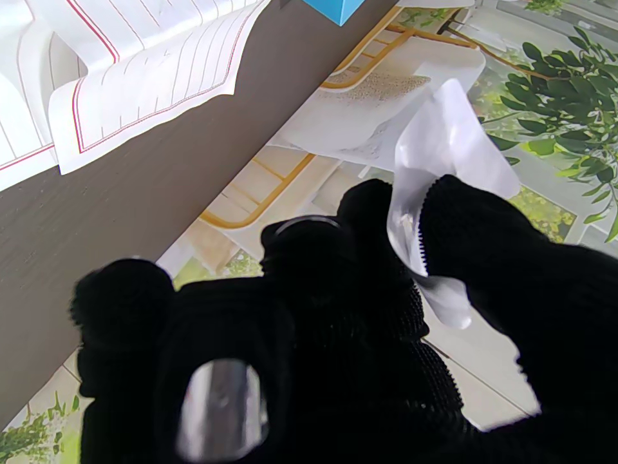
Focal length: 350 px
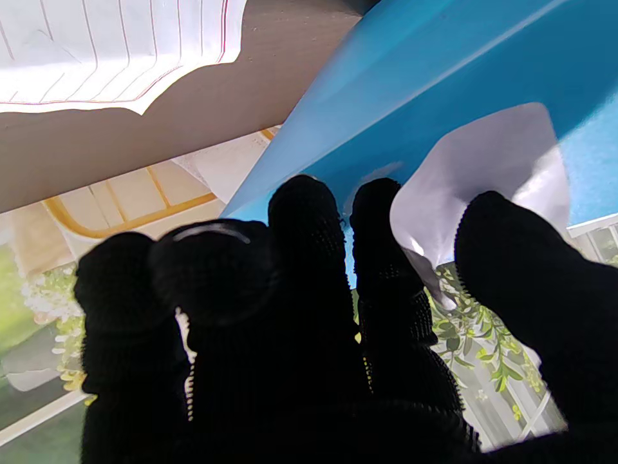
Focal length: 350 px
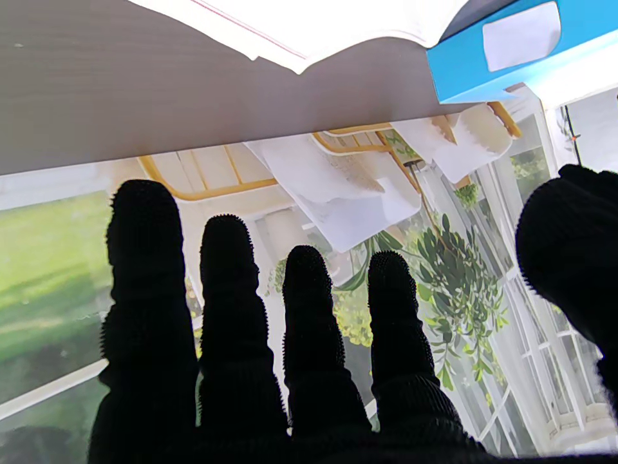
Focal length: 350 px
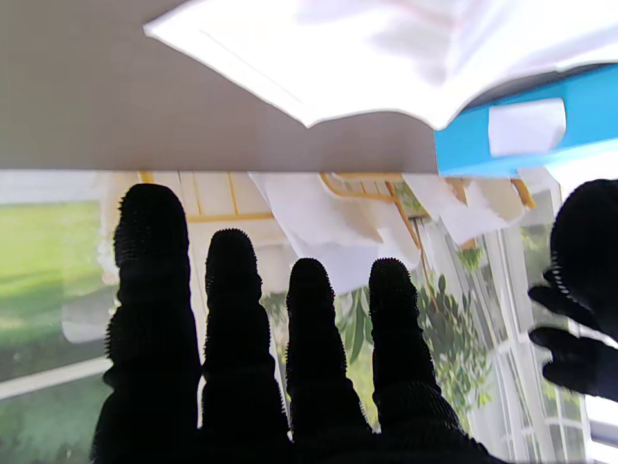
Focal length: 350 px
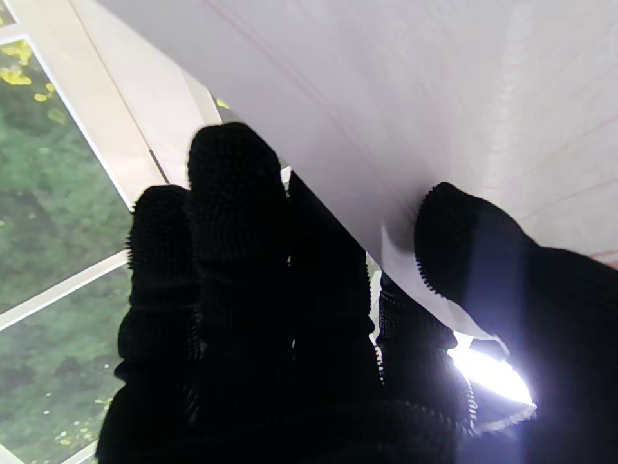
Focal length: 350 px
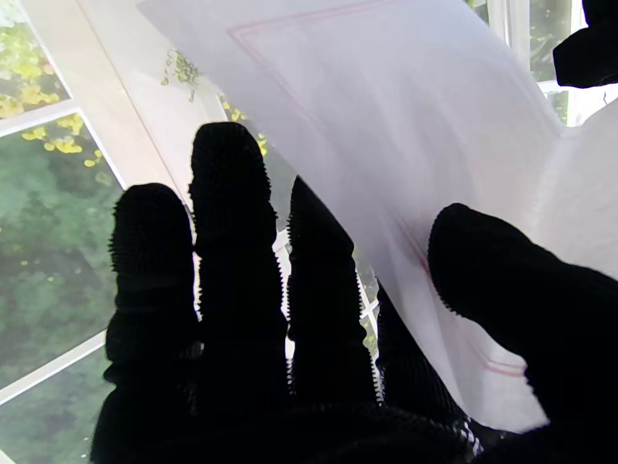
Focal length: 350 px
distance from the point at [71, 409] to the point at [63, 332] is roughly 8.6 cm
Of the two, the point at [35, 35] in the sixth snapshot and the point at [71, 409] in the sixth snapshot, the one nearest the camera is the point at [35, 35] in the sixth snapshot.
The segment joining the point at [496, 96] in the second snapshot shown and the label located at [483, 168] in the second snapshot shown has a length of 1.9 cm.
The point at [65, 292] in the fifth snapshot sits 33.8 cm from the camera.
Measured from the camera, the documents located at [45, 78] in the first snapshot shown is 19.1 cm away.
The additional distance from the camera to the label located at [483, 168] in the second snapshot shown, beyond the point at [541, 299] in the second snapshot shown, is 3.5 cm.
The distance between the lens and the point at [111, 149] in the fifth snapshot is 34.2 cm.
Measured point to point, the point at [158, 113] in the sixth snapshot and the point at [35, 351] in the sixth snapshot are 26.0 cm apart.
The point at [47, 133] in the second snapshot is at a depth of 27.4 cm.
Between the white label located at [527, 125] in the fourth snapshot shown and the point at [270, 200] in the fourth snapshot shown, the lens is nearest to the white label located at [527, 125] in the fourth snapshot shown.
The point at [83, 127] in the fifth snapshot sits 32.4 cm from the camera.
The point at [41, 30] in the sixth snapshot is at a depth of 30.0 cm.
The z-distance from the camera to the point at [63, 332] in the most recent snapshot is 33.7 cm.
